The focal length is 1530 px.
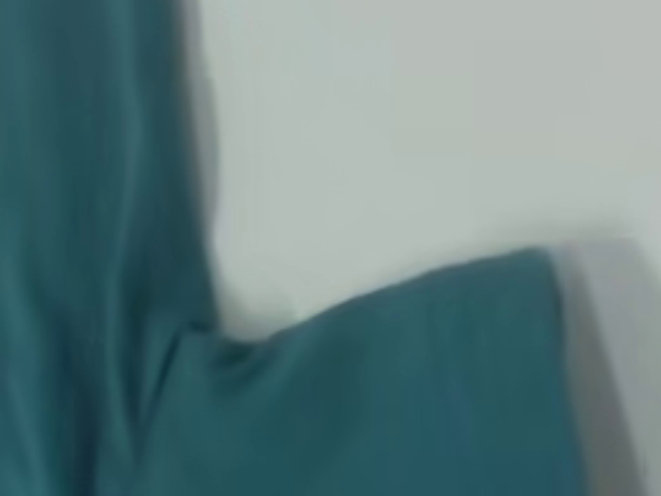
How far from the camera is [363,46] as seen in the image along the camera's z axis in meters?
0.301

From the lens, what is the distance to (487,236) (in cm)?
27.0

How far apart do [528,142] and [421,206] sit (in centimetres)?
2.2

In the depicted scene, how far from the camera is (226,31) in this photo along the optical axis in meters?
0.324

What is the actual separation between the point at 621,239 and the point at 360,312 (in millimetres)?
50

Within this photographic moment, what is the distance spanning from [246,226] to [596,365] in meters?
0.083

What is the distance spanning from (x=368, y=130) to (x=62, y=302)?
0.076 m

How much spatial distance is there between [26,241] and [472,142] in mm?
106

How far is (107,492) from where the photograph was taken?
0.295m

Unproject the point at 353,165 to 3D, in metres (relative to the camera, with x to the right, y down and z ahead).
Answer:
(0.004, -0.016, 0.292)

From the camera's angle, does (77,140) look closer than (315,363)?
No

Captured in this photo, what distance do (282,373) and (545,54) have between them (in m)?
0.074

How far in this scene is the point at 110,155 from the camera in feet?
1.075

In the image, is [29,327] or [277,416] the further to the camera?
[29,327]

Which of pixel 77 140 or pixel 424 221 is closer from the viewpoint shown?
pixel 424 221

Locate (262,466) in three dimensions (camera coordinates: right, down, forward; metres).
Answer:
(-0.012, 0.040, 0.278)

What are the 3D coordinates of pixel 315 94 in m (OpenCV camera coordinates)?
(-0.003, -0.030, 0.304)

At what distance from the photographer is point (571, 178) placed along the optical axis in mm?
265

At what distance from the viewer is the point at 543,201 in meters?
0.266

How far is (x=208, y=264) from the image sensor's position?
304 millimetres

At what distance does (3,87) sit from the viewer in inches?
13.99
